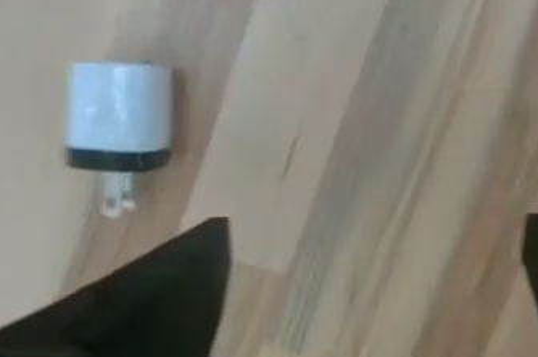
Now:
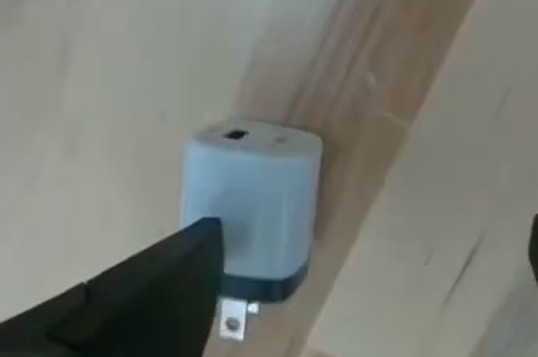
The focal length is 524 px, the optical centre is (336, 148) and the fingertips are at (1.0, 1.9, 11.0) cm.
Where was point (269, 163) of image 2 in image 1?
[129, 71]
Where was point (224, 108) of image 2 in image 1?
[97, 54]
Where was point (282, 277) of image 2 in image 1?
[144, 152]
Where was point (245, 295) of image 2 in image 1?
[117, 167]
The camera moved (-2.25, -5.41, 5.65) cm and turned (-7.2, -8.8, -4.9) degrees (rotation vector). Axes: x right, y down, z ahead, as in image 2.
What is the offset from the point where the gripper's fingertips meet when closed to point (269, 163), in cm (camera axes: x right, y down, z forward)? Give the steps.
Same point in image 1: (129, 71)
Lens distortion: small
Corrected for the turn = (129, 71) rotated by (7.2, 8.8, 4.9) degrees = (223, -7)
Parallax in y = -7 - 163 = -170 px
Pixels from centre = -7 - 148 = -155 px
Depth = (focal length * move down - pixels from centre * move ahead) / parallax = (524 * (-5.41) - (-155) * 5.65) / (-170) = (-2834.84 - (-875.75)) / (-170) = -1959.09 / (-170) = 11.5 cm
Right of the camera = (x - centre x) * depth / focal length = (269 - 336) * 11.5 / 524 = -1.5 cm
Down from the camera = (y - centre y) * depth / focal length = (163 - 148) * 11.5 / 524 = 0.3 cm
Offset = (right, down, depth) - fingertips = (-1.5, 0.3, 11.5) - (1.0, 1.9, 11.0) = (-2.5, -1.6, 0.5) cm
Between the fingers? maybe
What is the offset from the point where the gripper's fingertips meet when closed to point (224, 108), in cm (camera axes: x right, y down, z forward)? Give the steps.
Same point in image 1: (97, 54)
Lens distortion: small
Corrected for the turn = (97, 54) rotated by (7.2, 8.8, 4.9) degrees = (194, -25)
Parallax in y = -25 - 108 = -133 px
Pixels from centre = -25 - 148 = -173 px
Depth = (focal length * move down - pixels from centre * move ahead) / parallax = (524 * (-5.41) - (-173) * 5.65) / (-133) = (-2834.84 - (-977.45)) / (-133) = -1857.39 / (-133) = 14.0 cm
Right of the camera = (x - centre x) * depth / focal length = (224 - 336) * 14.0 / 524 = -3.0 cm
Down from the camera = (y - centre y) * depth / focal length = (108 - 148) * 14.0 / 524 = -1.1 cm
Offset = (right, down, depth) - fingertips = (-3.0, -1.1, 14.0) - (1.0, 1.9, 11.0) = (-4.0, -3.0, 3.0) cm
Between the fingers? no
